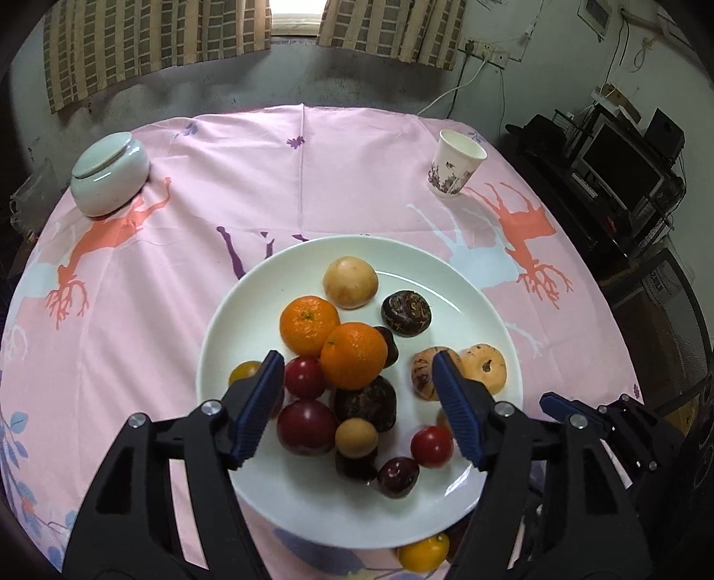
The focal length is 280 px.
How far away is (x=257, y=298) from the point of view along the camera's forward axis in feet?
0.692

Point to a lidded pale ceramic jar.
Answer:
(110,174)

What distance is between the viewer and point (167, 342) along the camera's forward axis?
0.194m

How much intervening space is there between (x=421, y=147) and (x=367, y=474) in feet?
1.571

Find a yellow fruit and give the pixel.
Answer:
(424, 553)

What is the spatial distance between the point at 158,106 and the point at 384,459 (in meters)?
1.180

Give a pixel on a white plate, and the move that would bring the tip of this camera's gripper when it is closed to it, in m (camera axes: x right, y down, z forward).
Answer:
(277, 495), offset (-0.053, 0.107, 0.005)

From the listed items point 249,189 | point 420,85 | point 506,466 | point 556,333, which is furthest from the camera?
point 420,85

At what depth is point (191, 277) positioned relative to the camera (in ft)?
0.774

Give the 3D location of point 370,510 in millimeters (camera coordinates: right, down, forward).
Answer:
(9, 162, 146)

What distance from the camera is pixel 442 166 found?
334mm

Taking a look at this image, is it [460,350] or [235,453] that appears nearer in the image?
[235,453]

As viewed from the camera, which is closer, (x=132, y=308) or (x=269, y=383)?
(x=269, y=383)

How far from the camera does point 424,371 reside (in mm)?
187

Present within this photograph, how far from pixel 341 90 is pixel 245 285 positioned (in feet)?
3.077

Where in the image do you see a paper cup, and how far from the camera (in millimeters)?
[458, 163], 317 millimeters

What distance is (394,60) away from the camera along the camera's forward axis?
74.3cm

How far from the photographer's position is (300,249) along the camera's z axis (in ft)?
0.767

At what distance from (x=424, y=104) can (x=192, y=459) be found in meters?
1.186

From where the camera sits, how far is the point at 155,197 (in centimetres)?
28.7

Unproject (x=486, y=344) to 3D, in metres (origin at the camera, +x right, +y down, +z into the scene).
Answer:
(0.118, 0.056, 0.226)
